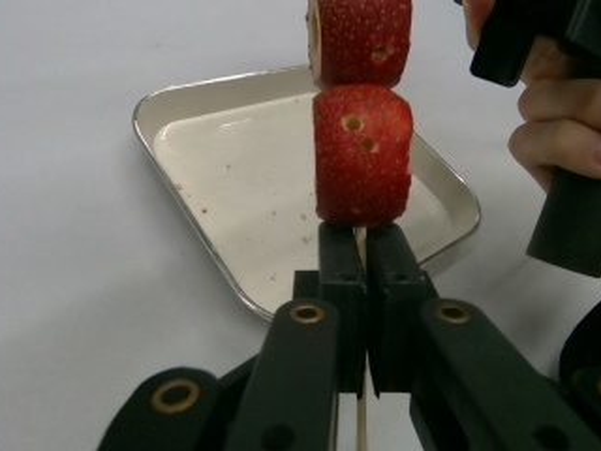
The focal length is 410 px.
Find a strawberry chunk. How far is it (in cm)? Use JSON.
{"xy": [361, 113], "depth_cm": 8.4}
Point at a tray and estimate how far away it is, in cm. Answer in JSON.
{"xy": [224, 128], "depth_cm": 23.3}
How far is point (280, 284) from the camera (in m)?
0.181
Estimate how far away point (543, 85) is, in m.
0.137
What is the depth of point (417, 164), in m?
0.251
